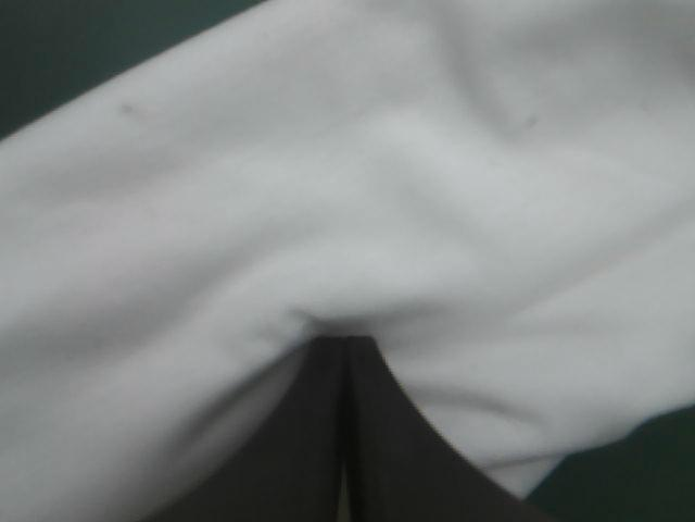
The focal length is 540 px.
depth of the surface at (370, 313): 12 cm.
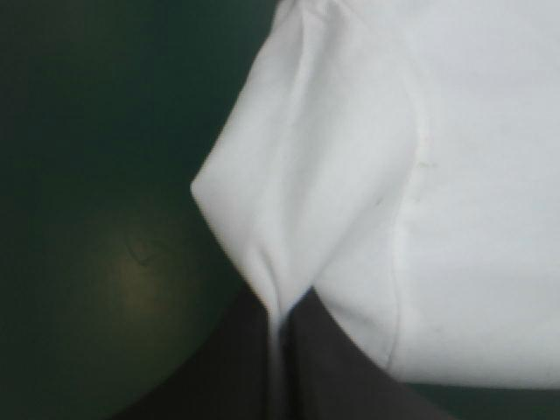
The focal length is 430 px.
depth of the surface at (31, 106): 25 cm.
